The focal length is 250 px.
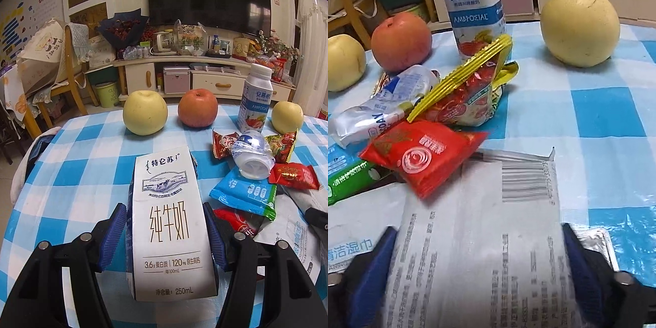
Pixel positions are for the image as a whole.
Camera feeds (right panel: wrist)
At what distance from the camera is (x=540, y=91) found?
0.21 m

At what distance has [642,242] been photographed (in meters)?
0.12

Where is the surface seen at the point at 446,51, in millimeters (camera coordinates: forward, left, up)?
(286, 57, 143)

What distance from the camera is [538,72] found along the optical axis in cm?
22.6

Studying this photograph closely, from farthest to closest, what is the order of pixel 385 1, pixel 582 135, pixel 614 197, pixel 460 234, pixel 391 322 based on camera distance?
pixel 385 1, pixel 582 135, pixel 614 197, pixel 460 234, pixel 391 322

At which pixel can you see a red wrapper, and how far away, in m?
(422, 152), 0.123 m

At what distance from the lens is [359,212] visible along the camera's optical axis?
0.415 ft

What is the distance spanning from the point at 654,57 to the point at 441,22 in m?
1.31

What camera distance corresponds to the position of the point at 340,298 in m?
0.06

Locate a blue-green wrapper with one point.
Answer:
(338, 176)

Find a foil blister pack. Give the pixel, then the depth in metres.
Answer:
(596, 239), 0.122 metres

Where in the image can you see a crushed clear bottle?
(382, 108)

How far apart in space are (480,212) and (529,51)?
20.6 centimetres

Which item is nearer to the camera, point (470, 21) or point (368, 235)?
point (368, 235)

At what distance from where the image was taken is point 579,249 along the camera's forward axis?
0.09 meters

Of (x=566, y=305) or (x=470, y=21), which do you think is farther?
(x=470, y=21)

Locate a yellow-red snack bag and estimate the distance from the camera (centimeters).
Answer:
(470, 92), 15.3 centimeters

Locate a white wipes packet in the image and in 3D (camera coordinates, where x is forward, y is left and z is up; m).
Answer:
[482, 284], at (0.096, 0.004, -0.051)

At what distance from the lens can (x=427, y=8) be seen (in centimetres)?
124.0

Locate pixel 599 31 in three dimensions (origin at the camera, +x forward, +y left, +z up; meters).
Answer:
(0.176, -0.095, 0.114)

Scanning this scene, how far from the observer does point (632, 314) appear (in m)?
0.05

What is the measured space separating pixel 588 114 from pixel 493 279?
0.15 m

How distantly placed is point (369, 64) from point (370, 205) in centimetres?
28.3
